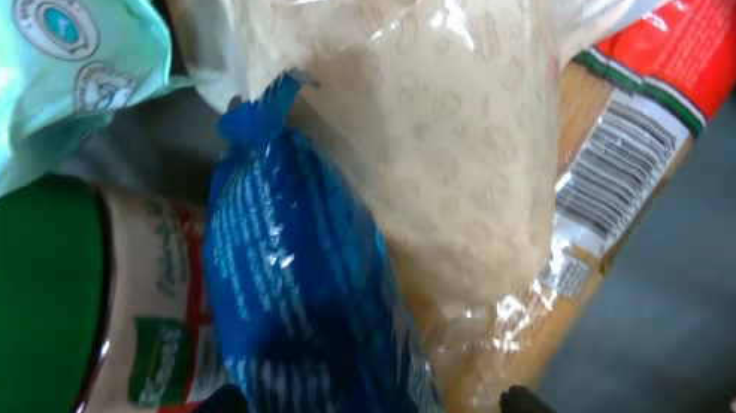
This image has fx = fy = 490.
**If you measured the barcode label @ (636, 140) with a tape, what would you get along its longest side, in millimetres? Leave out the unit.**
44

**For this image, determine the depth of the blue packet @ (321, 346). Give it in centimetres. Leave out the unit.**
8.5

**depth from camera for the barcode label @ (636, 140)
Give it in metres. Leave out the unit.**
0.135

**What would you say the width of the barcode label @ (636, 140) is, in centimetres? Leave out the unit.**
2.4

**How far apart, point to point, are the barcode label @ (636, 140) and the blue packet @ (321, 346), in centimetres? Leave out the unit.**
10.8

